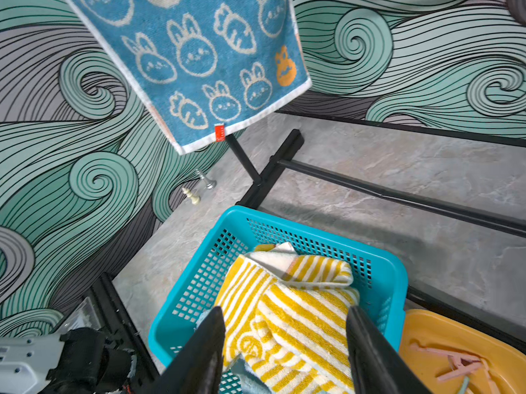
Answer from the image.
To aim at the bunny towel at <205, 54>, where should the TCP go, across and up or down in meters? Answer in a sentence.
I'd say 0.105 m to the left and 0.106 m up.
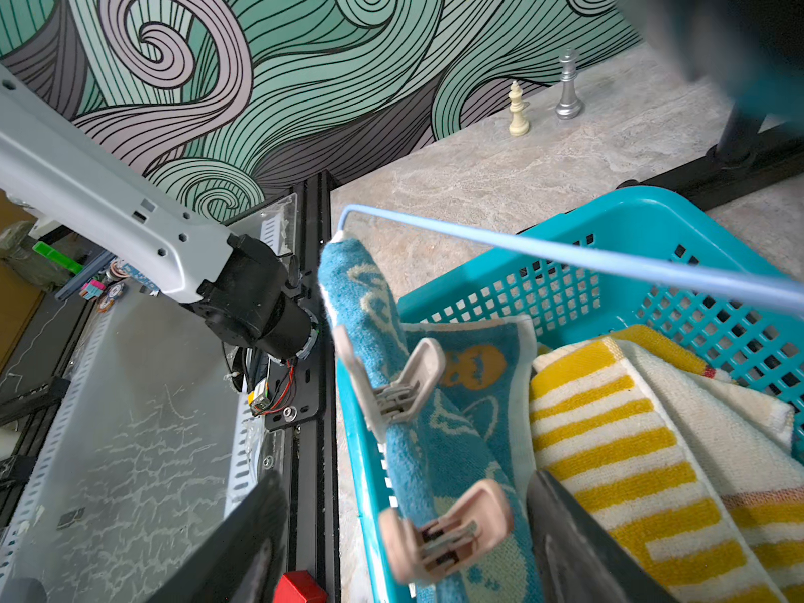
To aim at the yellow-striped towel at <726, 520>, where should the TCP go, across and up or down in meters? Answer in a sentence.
I'd say 0.148 m to the right and 0.066 m down.
